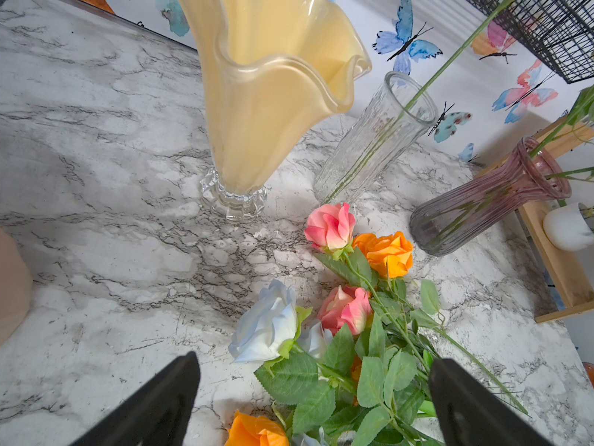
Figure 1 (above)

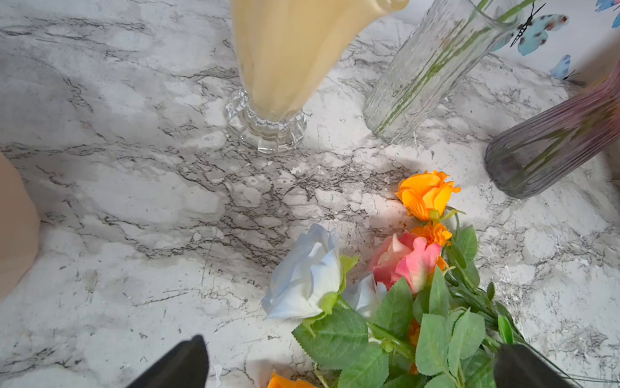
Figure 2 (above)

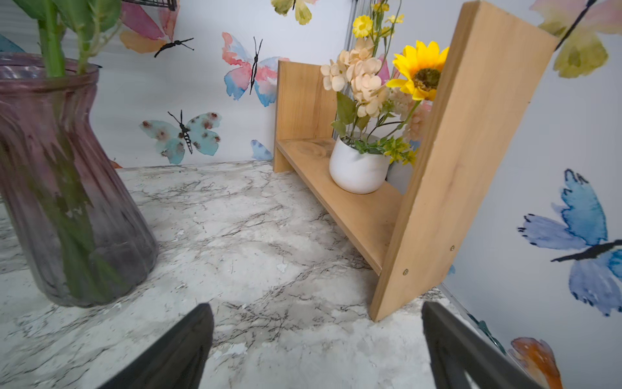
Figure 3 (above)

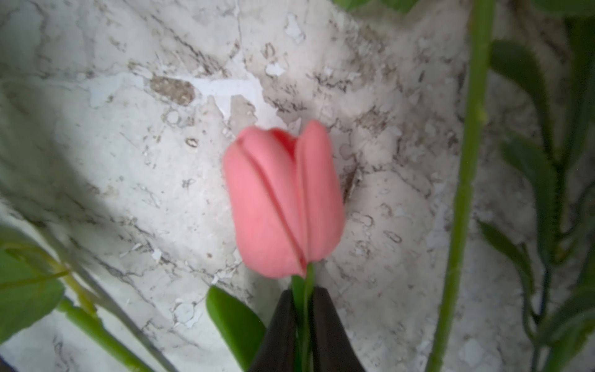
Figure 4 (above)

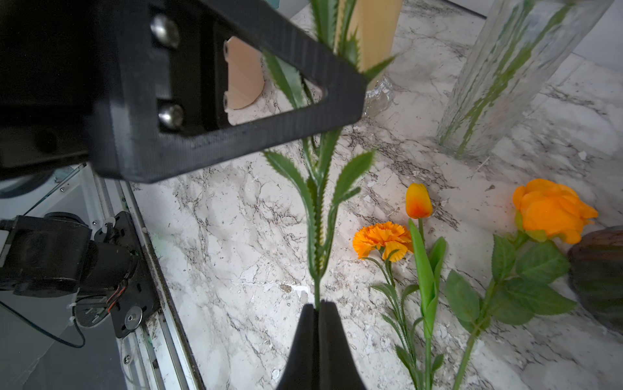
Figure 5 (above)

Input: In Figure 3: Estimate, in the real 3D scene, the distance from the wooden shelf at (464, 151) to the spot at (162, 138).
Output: 53cm
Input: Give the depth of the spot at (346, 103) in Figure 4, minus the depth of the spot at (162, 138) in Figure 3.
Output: -38cm
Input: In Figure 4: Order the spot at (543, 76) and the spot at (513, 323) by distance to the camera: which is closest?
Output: the spot at (543, 76)
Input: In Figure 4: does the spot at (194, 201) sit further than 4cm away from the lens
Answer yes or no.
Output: yes
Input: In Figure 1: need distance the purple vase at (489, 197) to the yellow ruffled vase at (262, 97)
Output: 36cm
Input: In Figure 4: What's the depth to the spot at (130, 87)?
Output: 8cm
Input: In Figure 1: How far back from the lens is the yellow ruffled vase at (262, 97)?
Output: 17cm
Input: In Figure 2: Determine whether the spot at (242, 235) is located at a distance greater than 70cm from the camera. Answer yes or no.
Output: no
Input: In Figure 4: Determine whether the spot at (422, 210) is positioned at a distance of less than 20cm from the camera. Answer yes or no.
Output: yes
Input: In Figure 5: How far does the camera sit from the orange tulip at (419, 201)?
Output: 27cm
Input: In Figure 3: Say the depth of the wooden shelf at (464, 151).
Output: 21cm
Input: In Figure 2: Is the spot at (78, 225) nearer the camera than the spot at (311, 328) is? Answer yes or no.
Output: no
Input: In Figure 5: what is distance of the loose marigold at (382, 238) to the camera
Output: 26cm
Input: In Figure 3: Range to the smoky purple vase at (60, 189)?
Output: 17cm
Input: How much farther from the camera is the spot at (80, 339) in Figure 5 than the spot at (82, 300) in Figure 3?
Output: 12cm
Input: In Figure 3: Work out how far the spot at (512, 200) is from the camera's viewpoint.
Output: 30cm
